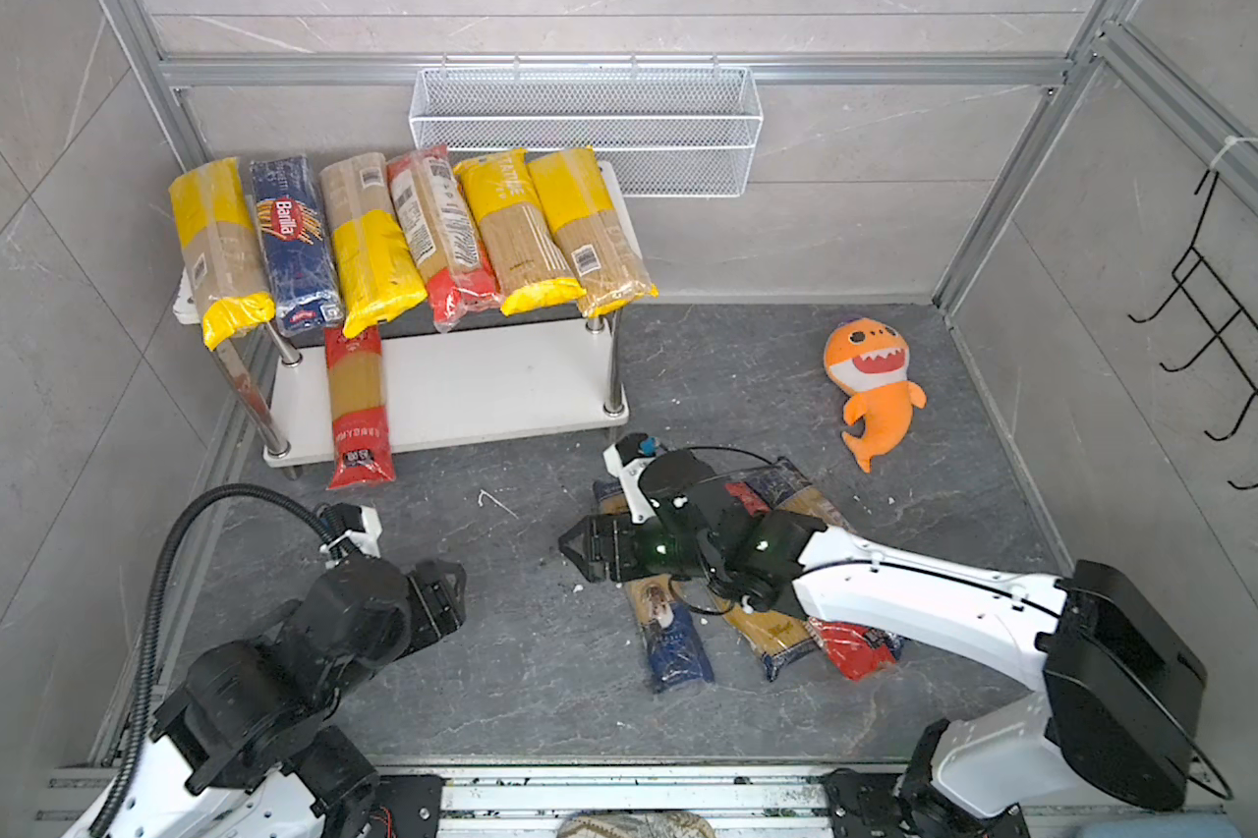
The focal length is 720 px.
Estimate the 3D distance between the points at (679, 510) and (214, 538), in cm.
68.1
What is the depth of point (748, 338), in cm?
119.5
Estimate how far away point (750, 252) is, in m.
1.198
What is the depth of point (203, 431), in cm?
107.5
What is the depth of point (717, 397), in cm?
110.7
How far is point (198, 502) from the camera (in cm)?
53.7
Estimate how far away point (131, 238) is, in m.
0.898
